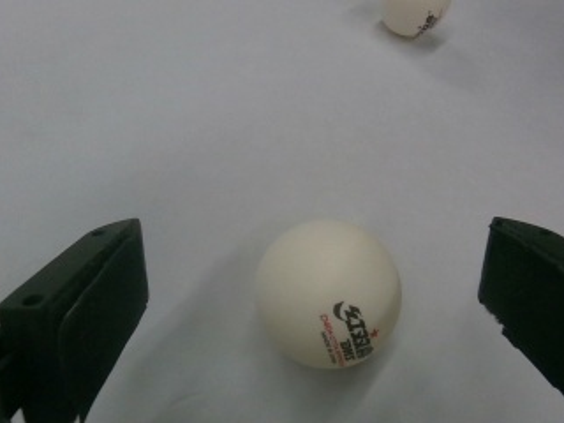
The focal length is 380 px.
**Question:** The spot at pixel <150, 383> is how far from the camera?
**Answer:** 10.9 cm

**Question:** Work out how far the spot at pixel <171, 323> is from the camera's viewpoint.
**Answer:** 11.9 cm

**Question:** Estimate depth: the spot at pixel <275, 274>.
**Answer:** 9.7 cm

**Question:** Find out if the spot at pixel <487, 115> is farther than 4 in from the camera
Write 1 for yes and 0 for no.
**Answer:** 1

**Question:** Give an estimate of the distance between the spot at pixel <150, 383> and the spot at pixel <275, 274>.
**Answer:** 5.1 cm

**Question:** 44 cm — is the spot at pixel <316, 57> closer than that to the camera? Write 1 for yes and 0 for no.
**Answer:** 1

